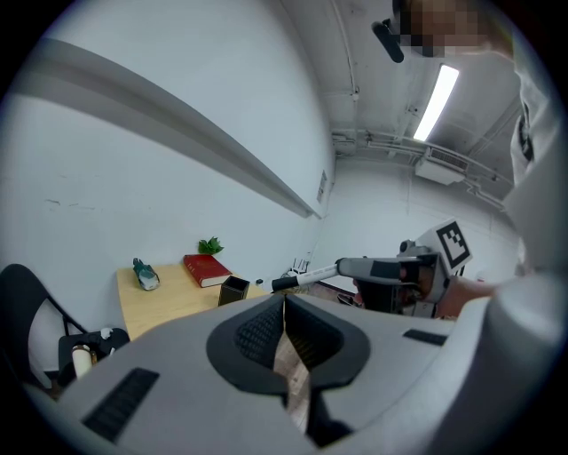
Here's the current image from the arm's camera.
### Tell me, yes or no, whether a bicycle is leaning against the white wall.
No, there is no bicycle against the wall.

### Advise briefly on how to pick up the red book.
Grip it firmly by the spine.

### Taking depth into account, what's the distance between the pen holder located at column 234, row 290 and the spot at column 196, row 171? Tell me briefly.
They're about 0.657m apart.

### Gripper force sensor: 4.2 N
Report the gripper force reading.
4.2 N

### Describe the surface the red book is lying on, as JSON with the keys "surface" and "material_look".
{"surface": "table", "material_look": "light wood"}

### Work out which of the spot at column 211, row 241 and the pen holder located at column 234, row 290 is closer to the camera. Use a full sentence.
The pen holder located at column 234, row 290 is nearer the lens.

### How far does the marker located at column 306, row 277 lie from the point of view of this shot? Tell me briefly.
It's about 0.188m away.

